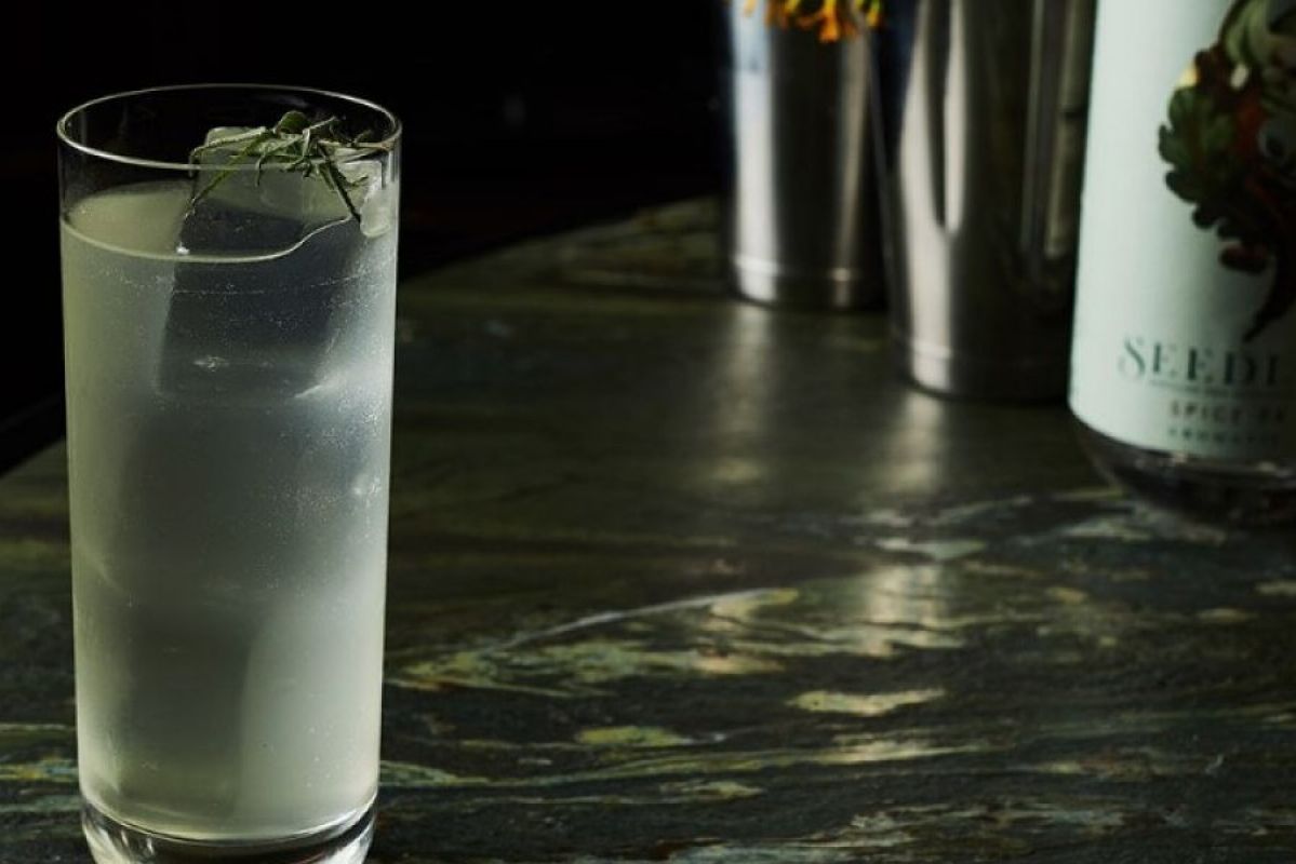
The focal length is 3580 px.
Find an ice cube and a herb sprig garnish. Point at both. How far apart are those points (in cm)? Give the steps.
Ice cube: pixel (259, 278), depth: about 66.1 cm
Herb sprig garnish: pixel (293, 153), depth: about 66.6 cm
Offset in the image plane: about 2.4 cm
Depth offset = 66.6 - 66.1 = 0.5 cm
Straight-line distance = sqrt(offset in the image plane^2 + depth offset^2) = sqrt(2.4^2 + 0.5^2) = 2.5 cm
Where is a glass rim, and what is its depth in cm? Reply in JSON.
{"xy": [189, 167], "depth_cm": 64.7}
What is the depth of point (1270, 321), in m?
0.891
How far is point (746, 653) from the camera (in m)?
0.837
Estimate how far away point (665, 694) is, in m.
0.812
